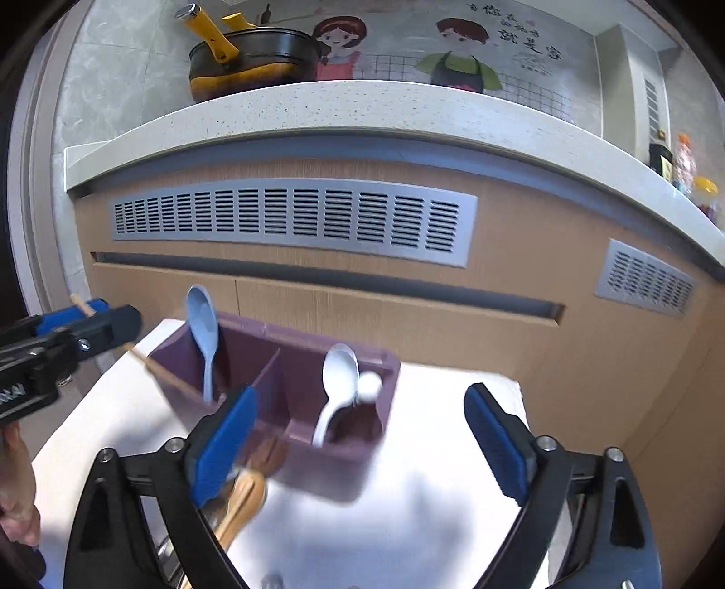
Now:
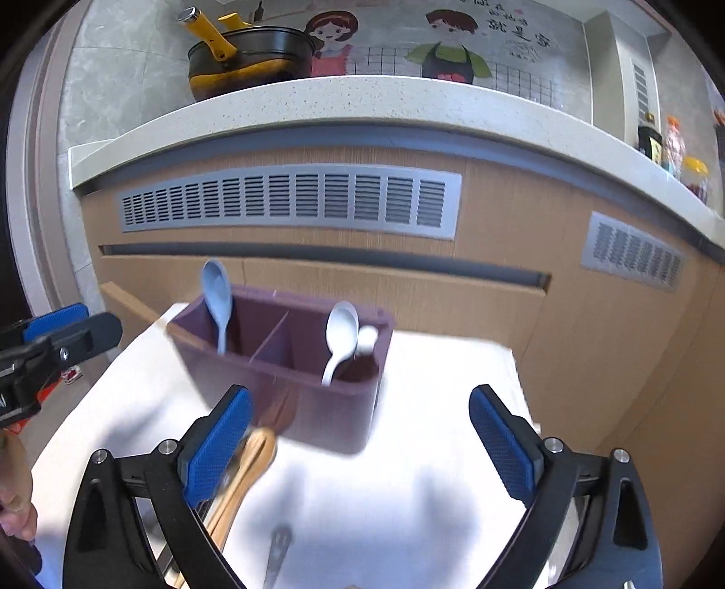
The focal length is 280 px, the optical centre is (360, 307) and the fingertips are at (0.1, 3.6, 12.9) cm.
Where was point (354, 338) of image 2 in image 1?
[354, 384]
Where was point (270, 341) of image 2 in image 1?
[260, 383]
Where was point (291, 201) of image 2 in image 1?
[288, 218]
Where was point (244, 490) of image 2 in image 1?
[233, 534]
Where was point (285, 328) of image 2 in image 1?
[277, 368]
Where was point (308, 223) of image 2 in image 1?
[306, 243]
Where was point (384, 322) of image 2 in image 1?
[389, 367]
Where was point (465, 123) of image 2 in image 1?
[482, 137]
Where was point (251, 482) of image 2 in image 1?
[240, 525]
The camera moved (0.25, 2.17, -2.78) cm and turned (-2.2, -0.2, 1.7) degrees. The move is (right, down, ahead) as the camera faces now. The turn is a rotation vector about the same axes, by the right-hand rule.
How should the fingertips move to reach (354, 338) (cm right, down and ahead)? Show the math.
Match in image 1: (354, 384)
Lens distortion: small
Corrected for the turn = (354, 384) rotated by (2.2, 0.2, -1.7) degrees = (357, 373)
Shift in y = 373 − 338 = 35 px
Pixels from centre = 373 − 307 = 66 px
Depth = (focal length × move down − pixels from centre × move ahead) ÷ shift = (280 × 2.17 − 66 × (-2.78)) ÷ 35 = (607.6 − (-183.48)) ÷ 35 = 791.08 ÷ 35 = 22.6 cm
Right of the camera = (x − centre x) × depth ÷ focal length = (354 − 360) × 22.6 ÷ 280 = -0.5 cm
Down from the camera = (y − centre y) × depth ÷ focal length = (338 − 307) × 22.6 ÷ 280 = 2.5 cm
Offset = (right, down, depth) − fingertips = (-0.5, 2.5, 22.6) − (0.1, 3.6, 12.9) = (-0.6, -1.1, 9.7) cm
If I closed now, would that point be between the fingertips? no
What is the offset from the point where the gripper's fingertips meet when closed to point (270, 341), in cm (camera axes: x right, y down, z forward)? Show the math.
Match in image 1: (260, 383)
Lens distortion: too large to triangulate
Estimated depth ≈ 21.3 cm
Right of the camera ≈ -7.2 cm
Down from the camera ≈ 2.8 cm
Offset = (right, down, depth) − fingertips = (-7.2, 2.8, 21.3) − (0.1, 3.6, 12.9) = (-7.3, -0.8, 8.4) cm
If I closed now, would that point be between the fingertips? no
